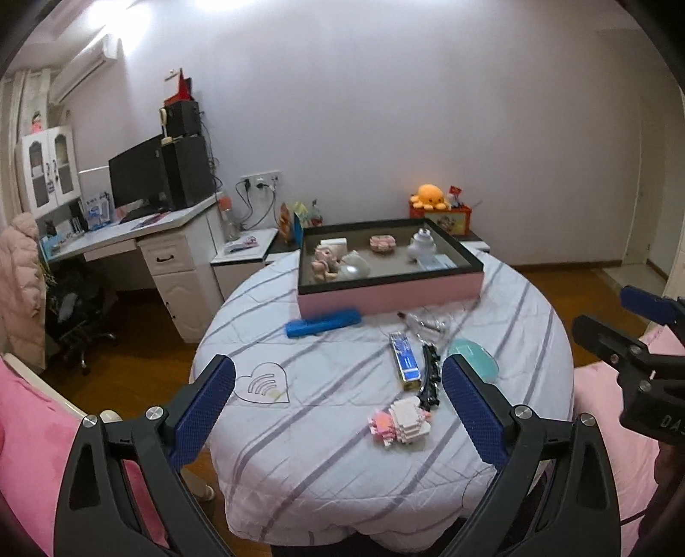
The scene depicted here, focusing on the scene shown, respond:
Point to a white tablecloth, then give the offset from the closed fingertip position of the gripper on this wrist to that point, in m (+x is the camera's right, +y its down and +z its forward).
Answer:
(326, 463), offset (-0.008, 0.100, 0.034)

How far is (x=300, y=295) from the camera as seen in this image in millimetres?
298

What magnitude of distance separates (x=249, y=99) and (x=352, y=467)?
1367 millimetres

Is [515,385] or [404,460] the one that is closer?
[404,460]

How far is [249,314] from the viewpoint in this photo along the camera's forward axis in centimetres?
33.2

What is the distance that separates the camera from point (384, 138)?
108.0 centimetres

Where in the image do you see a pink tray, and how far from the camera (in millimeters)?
[392, 295], 308 millimeters

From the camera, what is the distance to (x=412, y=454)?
163 mm

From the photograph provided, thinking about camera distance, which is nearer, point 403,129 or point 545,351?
point 545,351

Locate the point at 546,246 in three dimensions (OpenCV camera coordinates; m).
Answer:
(1.385, -0.244, 1.328)

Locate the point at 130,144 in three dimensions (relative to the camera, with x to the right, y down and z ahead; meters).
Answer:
(-1.220, -0.819, 1.030)

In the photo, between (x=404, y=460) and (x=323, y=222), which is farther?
(x=323, y=222)

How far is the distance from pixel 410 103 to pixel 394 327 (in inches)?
45.27

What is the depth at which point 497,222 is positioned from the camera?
1.272 meters

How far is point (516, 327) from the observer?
0.263 metres

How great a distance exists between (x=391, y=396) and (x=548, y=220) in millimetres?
1707

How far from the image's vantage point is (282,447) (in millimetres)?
177

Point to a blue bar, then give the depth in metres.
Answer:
[323,321], 0.299 metres

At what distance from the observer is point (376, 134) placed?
3.522 feet

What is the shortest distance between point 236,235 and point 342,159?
639mm

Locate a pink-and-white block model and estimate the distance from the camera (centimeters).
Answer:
(400, 422), 17.4 centimeters
